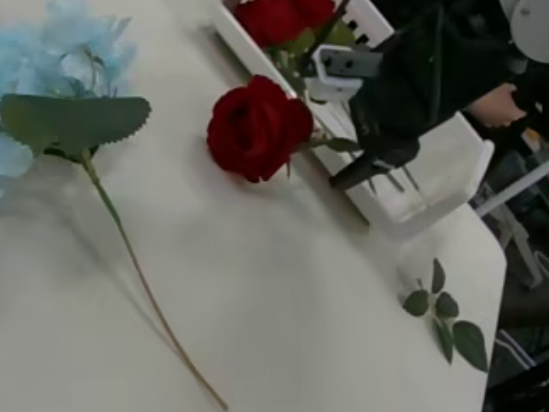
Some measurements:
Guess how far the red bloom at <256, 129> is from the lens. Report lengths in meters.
0.580 meters

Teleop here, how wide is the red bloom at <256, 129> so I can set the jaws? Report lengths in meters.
0.082 meters

